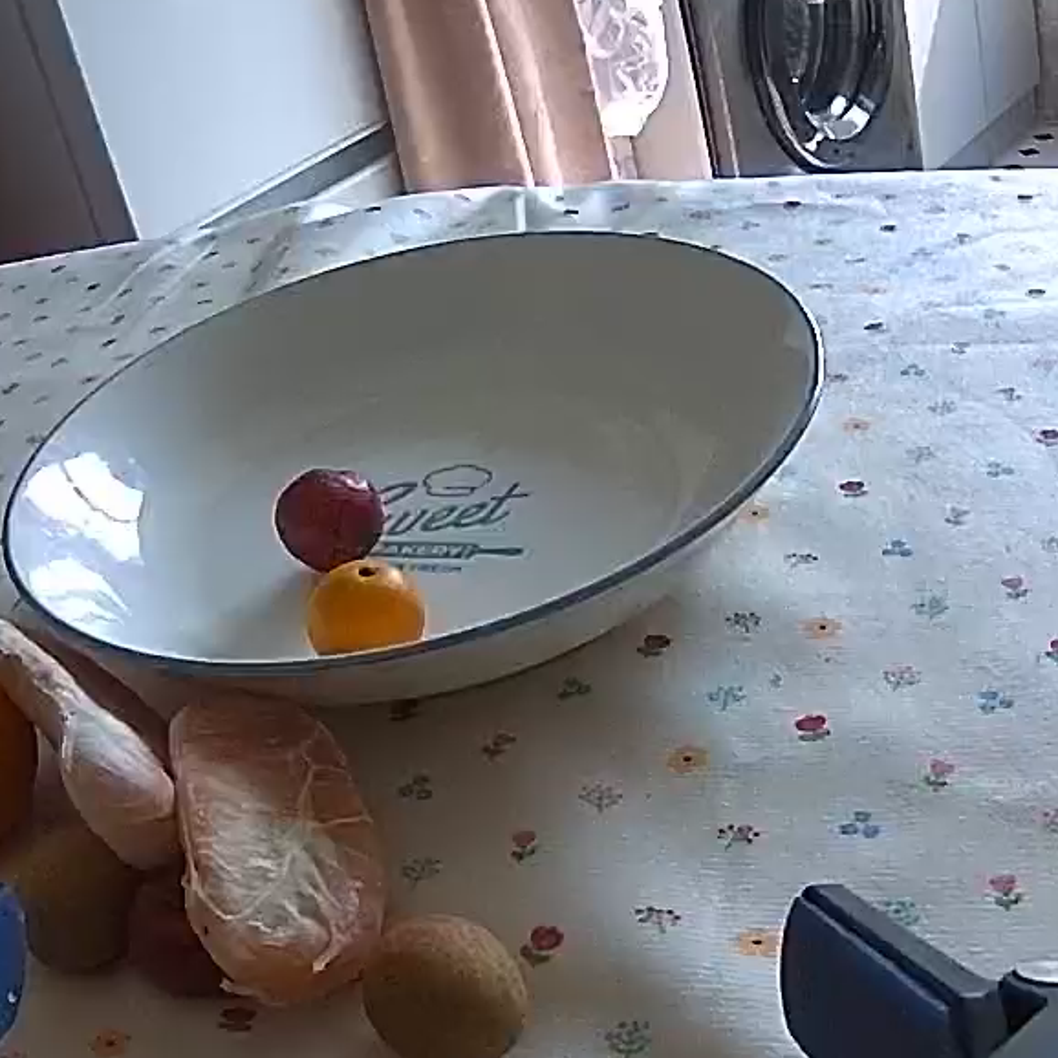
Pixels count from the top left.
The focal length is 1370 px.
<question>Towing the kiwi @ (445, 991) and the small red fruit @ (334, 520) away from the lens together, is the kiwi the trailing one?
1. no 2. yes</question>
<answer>2</answer>
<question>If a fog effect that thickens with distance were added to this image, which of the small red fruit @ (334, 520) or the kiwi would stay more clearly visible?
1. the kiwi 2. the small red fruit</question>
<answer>1</answer>
